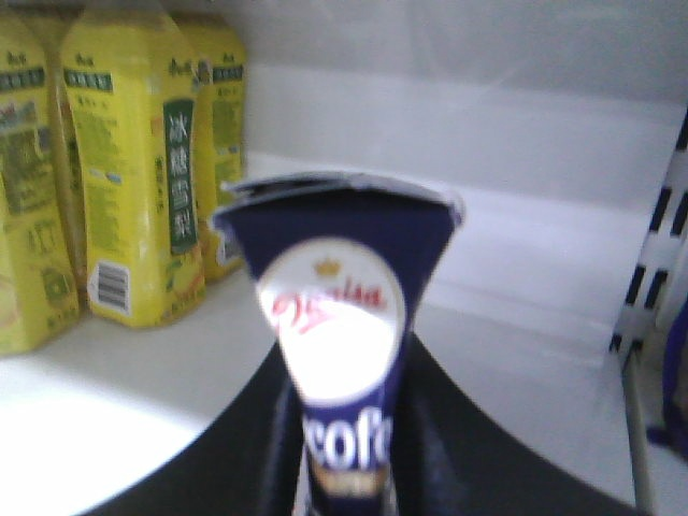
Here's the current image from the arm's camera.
[request] Calculate the distance from the spot at [662, 102] to the spot at [457, 498]. Measure in mm. Reply in plain English.
[reply] The distance is about 292 millimeters.
[request] Calculate the distance from the spot at [90, 24] to the spot at [655, 385]. Measure in mm. Reply in plain English.
[reply] The distance is about 357 millimeters.
[request] Calculate the distance from the spot at [4, 186] to the spot at [397, 195]. Measure in mm. Reply in plain English.
[reply] The distance is about 245 millimeters.
[request] What's the camera's distance to the spot at [397, 195], in mm? Reply in plain English.
[reply] Around 84 millimeters.
[request] Tell me if the spot at [4, 186] is nearer to the camera than 500 millimeters. True or false?
[reply] True
[request] camera to the spot at [662, 102] distance pls
Measure in mm. Reply in plain English.
[reply] The spot at [662, 102] sits about 284 millimeters away.
